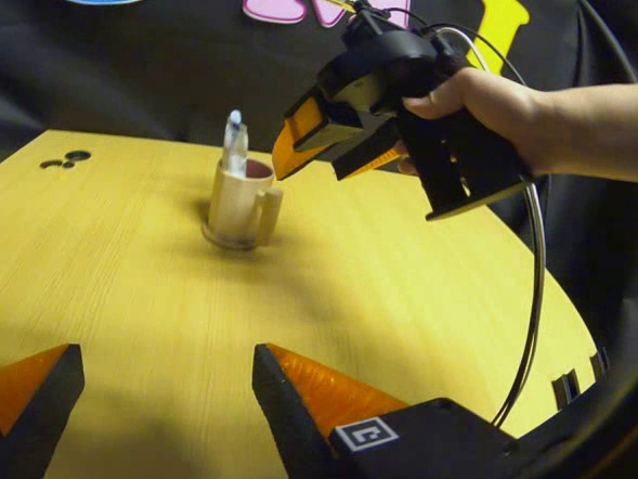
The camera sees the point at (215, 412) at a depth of 0.24 metres.
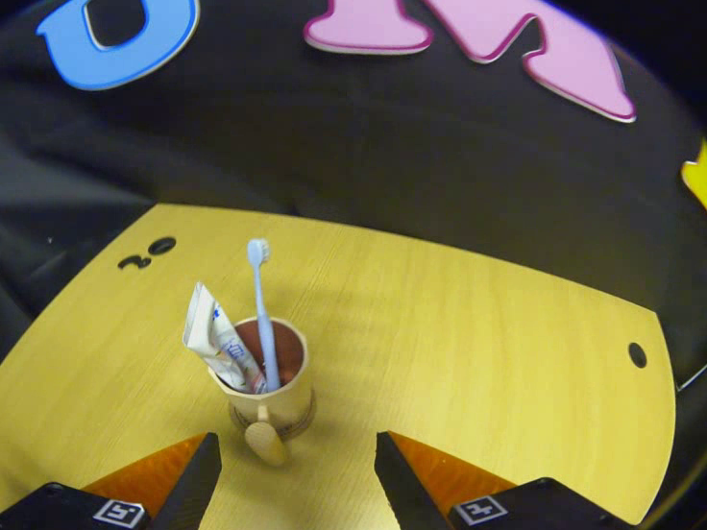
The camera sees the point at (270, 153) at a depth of 0.40 metres.
